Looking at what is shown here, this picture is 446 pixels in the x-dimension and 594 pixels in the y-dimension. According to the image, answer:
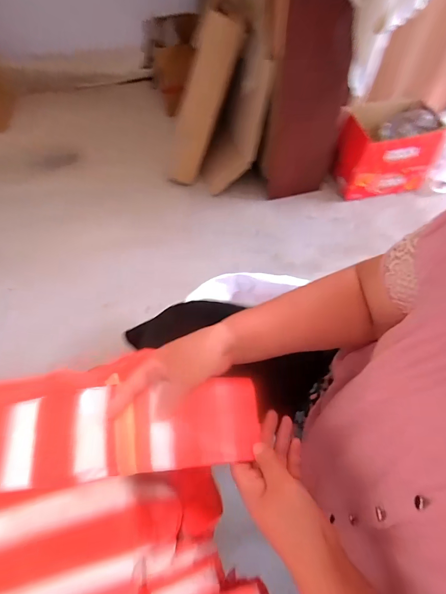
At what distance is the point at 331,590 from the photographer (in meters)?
0.271

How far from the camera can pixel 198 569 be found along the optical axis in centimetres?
36.5

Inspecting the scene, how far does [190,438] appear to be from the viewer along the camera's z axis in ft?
1.216

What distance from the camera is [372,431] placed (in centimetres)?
30.8

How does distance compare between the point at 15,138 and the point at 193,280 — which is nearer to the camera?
the point at 193,280

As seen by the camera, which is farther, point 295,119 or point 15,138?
point 15,138

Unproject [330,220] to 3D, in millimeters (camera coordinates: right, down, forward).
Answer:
(436, -310, 1338)

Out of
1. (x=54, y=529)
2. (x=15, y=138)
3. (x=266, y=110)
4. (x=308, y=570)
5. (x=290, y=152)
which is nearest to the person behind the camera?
(x=308, y=570)

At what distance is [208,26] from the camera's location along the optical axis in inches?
42.79

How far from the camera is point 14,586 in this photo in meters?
0.334

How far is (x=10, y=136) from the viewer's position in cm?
167.8

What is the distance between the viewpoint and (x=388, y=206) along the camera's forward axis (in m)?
1.345

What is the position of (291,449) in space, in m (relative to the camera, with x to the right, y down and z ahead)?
(0.081, 0.181, 0.384)

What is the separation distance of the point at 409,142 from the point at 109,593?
1.448 m

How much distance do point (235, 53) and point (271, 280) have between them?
870 millimetres

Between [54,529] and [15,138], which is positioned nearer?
[54,529]

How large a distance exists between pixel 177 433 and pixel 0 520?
0.744 feet

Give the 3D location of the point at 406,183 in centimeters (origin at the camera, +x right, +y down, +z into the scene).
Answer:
(75.8, -46.7, 136.6)

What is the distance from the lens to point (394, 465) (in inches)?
11.09

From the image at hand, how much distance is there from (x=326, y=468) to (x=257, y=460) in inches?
4.77

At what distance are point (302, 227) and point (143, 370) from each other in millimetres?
1103

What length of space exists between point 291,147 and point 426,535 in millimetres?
1349

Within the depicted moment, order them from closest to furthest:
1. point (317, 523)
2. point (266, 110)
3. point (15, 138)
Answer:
1. point (317, 523)
2. point (266, 110)
3. point (15, 138)
